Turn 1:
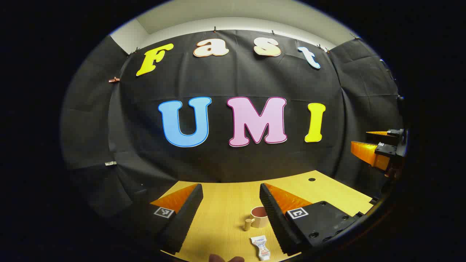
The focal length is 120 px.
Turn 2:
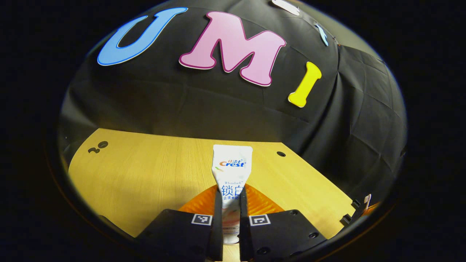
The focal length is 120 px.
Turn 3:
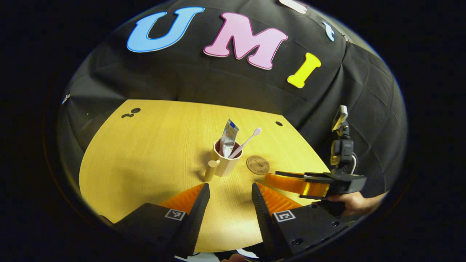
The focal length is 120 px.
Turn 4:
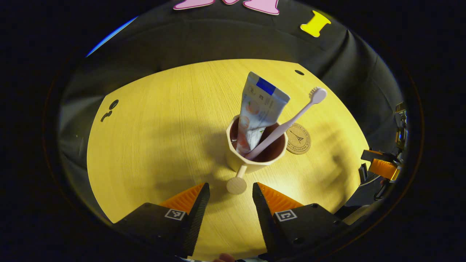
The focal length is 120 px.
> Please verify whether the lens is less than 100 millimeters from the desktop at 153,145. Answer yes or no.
No
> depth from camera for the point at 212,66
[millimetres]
Approx. 378 millimeters
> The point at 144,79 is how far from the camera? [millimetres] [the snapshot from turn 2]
Approx. 260 millimeters
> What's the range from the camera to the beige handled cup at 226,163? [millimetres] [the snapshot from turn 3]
Approx. 285 millimeters
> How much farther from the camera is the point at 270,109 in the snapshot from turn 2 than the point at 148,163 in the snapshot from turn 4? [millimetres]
293 millimeters
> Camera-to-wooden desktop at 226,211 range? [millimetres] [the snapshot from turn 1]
Approx. 421 millimeters
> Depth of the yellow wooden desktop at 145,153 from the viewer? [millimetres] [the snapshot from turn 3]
Approx. 300 millimeters
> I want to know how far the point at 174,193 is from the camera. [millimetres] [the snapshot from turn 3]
Approx. 239 millimeters
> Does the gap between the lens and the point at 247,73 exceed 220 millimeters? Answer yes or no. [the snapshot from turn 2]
Yes
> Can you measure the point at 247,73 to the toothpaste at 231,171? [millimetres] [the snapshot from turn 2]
Approx. 385 millimeters
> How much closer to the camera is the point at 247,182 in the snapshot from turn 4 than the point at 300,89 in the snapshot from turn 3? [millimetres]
427 millimeters
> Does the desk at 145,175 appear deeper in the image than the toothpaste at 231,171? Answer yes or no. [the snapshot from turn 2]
Yes
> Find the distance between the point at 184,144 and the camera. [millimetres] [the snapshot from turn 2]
Approx. 427 millimeters
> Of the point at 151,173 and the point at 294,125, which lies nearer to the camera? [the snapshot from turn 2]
The point at 151,173
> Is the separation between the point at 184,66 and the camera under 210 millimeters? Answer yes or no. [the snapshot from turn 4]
No
